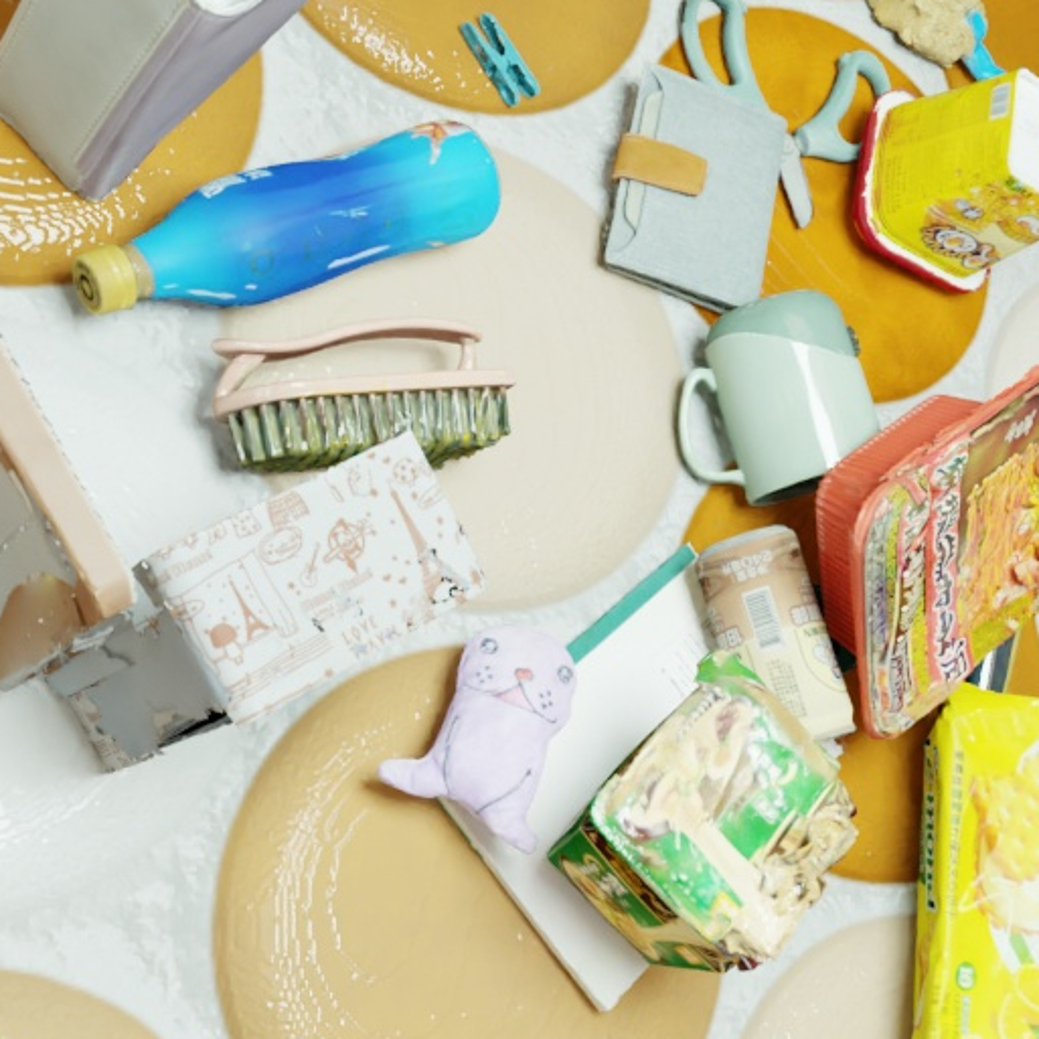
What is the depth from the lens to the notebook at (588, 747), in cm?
97.0
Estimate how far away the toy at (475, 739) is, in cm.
90.2
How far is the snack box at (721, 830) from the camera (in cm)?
90.0
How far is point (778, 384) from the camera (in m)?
1.014
